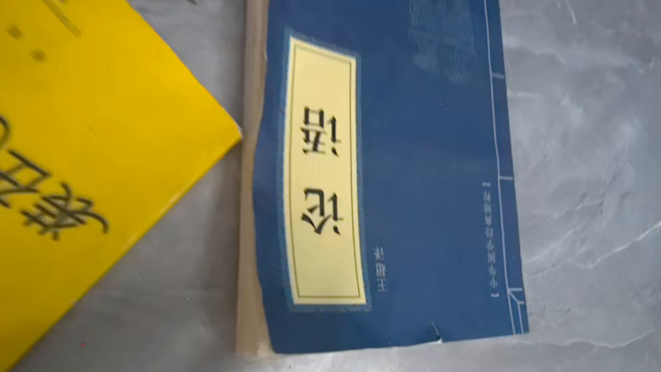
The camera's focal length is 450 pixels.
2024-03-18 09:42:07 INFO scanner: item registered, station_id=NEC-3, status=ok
<question>Compute the real length of the yellow label located at (324, 184). Answer in a sentence.</question>
<answer>Along its longest axis, the yellow label located at (324, 184) measures 3.6 inches.</answer>
<question>How far is the yellow label located at (324, 184) from where the picture was taken? Answer in a sentence.</question>
<answer>The camera is separated from the yellow label located at (324, 184) by 6.6 inches.</answer>
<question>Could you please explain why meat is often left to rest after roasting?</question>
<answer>Resting lets the juices settle back through the meat, so less liquid runs out when it is carved.</answer>
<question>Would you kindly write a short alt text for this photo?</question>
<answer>An upside-down blue book with Chinese characters on its cover lies on a grey marbled surface beside a bright yellow item.</answer>
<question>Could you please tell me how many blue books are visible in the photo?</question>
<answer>One blue book</answer>
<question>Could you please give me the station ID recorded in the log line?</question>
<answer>NEC-3</answer>
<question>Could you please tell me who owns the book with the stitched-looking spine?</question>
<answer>I'm afraid the photo can't show who owns that book.</answer>
